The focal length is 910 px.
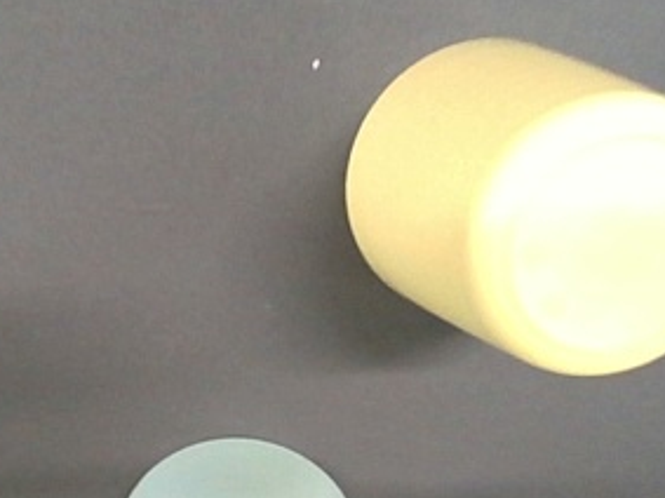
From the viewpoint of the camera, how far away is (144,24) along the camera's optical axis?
0.243 metres

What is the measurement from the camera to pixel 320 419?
27.4 centimetres

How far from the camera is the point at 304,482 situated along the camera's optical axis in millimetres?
261

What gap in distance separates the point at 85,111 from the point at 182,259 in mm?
48

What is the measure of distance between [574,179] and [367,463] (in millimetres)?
128

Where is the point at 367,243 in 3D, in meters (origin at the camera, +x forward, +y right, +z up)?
(0.252, 0.009, 0.001)

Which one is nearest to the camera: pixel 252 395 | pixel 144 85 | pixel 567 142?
pixel 567 142

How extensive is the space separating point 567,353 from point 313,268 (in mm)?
90

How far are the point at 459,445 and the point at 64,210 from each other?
5.44 inches

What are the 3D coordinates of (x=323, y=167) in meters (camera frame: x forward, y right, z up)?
(0.259, -0.003, 0.022)

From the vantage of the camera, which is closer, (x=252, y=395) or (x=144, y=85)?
(x=144, y=85)

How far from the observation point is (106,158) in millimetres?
247

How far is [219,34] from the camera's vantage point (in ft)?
0.810

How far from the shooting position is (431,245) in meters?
0.208

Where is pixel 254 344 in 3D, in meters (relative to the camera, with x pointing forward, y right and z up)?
(0.265, -0.023, -0.028)

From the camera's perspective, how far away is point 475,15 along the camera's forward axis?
0.849 feet

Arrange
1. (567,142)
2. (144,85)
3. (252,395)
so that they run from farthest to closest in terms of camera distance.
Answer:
1. (252,395)
2. (144,85)
3. (567,142)

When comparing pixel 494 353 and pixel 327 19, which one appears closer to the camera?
pixel 327 19

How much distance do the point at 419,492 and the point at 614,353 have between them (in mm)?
109

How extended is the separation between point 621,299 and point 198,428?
0.130m

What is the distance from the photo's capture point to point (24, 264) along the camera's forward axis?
24.8cm

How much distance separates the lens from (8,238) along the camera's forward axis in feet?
0.807
